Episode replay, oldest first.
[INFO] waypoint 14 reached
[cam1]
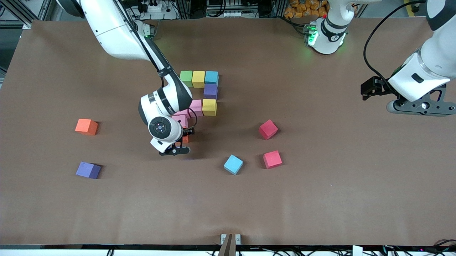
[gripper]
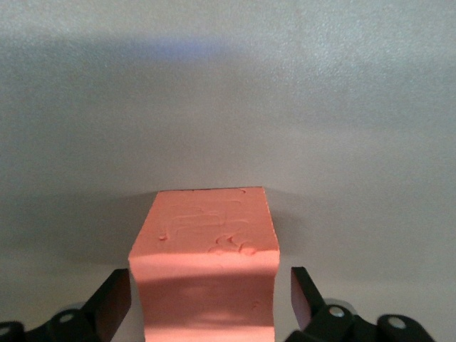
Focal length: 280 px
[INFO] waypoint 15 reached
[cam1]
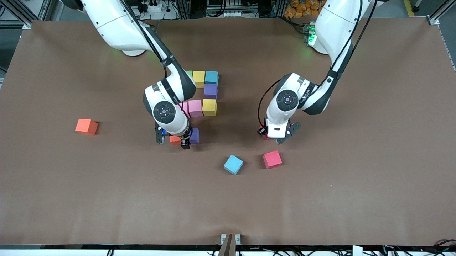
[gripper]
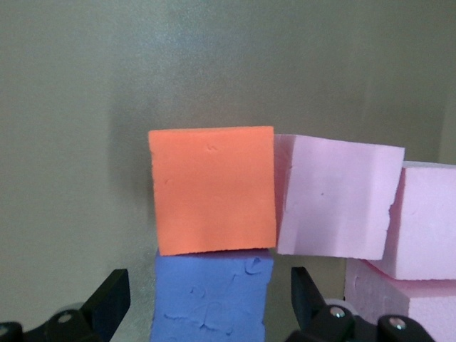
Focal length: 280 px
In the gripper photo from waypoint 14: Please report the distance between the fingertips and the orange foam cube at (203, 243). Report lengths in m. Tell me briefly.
I estimate 0.059 meters.

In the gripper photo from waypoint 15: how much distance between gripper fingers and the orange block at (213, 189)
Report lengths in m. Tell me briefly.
About 0.060 meters.

